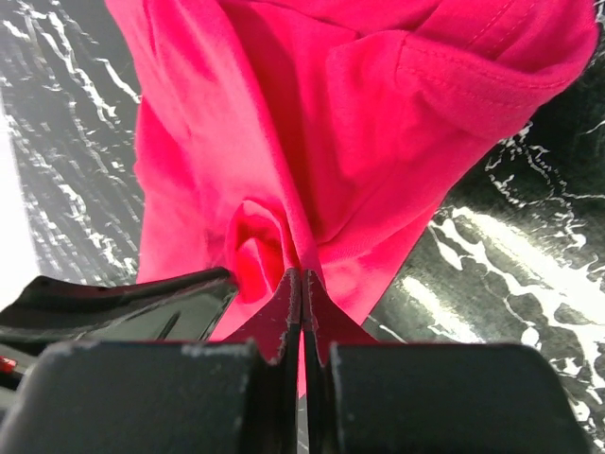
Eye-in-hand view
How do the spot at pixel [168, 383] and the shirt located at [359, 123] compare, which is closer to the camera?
the spot at pixel [168, 383]
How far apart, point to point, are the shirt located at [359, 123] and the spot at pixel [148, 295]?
15.6 centimeters
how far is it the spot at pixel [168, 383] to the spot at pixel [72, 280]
75.0 centimeters
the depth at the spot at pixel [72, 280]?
65.7 centimeters
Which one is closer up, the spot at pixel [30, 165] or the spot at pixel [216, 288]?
the spot at pixel [216, 288]
